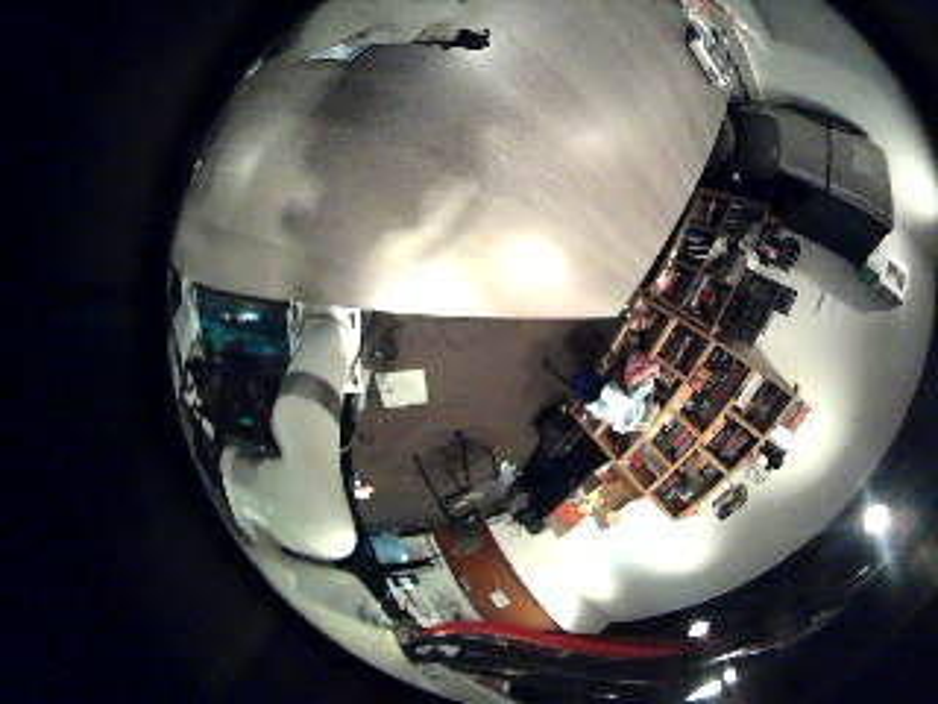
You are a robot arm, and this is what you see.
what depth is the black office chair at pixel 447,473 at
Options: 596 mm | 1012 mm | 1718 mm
1718 mm
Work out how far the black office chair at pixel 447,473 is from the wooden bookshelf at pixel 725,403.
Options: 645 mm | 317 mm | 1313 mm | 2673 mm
2673 mm
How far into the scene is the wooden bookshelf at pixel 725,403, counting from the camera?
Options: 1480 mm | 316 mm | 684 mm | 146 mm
1480 mm
